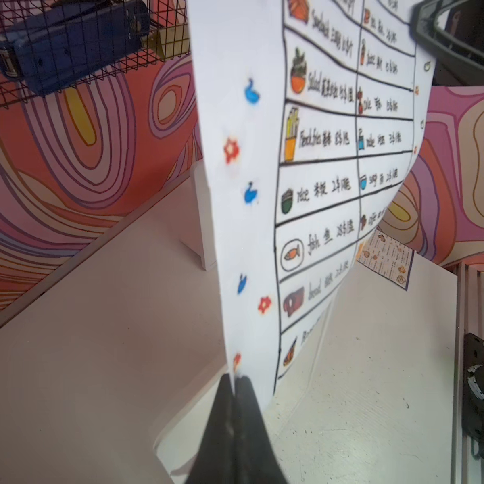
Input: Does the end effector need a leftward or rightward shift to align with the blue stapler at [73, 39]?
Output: left
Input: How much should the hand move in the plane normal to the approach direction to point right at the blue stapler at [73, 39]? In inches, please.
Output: left 4.7; up 4.8
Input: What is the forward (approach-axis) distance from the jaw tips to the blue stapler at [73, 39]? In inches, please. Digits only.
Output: 7.2
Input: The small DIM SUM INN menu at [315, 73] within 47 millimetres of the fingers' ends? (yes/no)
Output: No
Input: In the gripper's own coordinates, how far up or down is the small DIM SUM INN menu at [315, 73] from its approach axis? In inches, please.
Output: up 3.7
